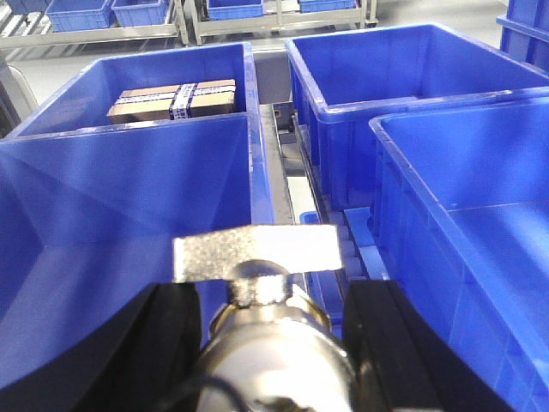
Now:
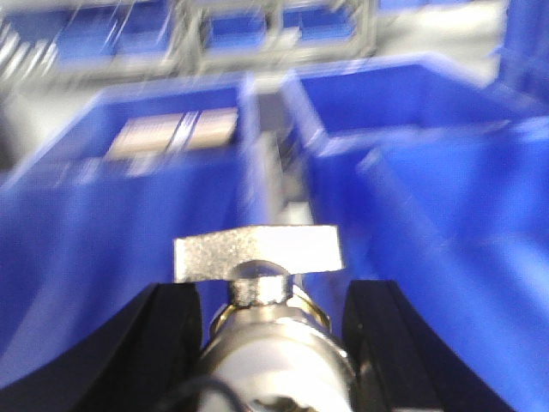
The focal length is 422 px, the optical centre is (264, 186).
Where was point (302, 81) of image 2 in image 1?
[303, 47]
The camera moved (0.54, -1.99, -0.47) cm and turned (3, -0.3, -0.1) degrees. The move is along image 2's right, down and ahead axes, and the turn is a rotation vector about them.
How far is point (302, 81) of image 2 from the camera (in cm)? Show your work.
Same point in image 1: (303, 47)
Lens distortion: small
Corrected for the turn = (303, 47) rotated by (-3, 0.3, 0.1) degrees = (305, 71)
Shift in y = 71 − 81 = -10 px
Pixels from centre = 71 − 186 = -115 px
Depth = (focal length × move down − pixels from centre × move ahead) ÷ shift = (422 × (-1.99) − (-115) × (-0.47)) ÷ (-10) = (-839.78 − 54.05) ÷ (-10) = -893.83 ÷ (-10) = 89.4 cm
